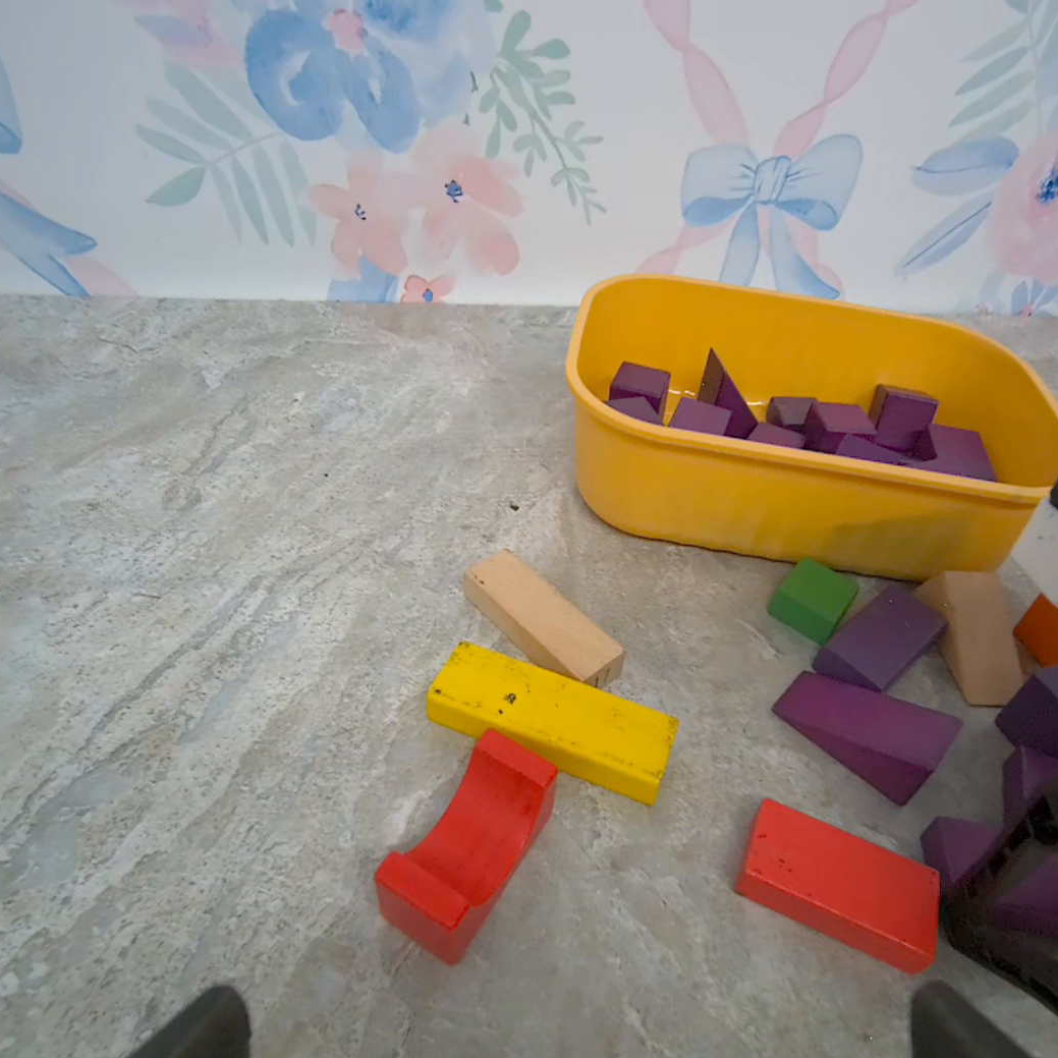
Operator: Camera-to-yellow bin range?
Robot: 31.0 centimetres
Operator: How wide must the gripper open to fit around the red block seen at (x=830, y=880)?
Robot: 3.1 centimetres
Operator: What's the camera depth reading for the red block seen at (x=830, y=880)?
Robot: 22.1 centimetres
